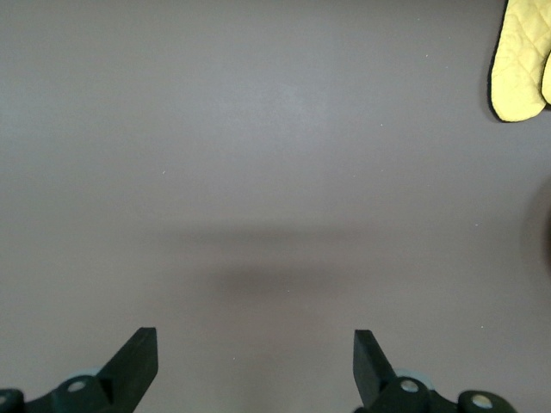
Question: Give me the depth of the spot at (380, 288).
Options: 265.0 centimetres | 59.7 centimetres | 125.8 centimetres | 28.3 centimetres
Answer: 59.7 centimetres

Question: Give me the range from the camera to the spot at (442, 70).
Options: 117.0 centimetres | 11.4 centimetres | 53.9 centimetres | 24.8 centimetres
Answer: 53.9 centimetres

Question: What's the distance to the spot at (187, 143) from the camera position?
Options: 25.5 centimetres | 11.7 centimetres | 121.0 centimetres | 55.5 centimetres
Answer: 55.5 centimetres

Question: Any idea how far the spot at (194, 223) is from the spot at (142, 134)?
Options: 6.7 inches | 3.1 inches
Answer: 6.7 inches

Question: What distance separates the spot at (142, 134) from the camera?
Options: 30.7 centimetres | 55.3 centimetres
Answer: 55.3 centimetres

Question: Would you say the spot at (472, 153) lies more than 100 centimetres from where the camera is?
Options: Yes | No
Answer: No

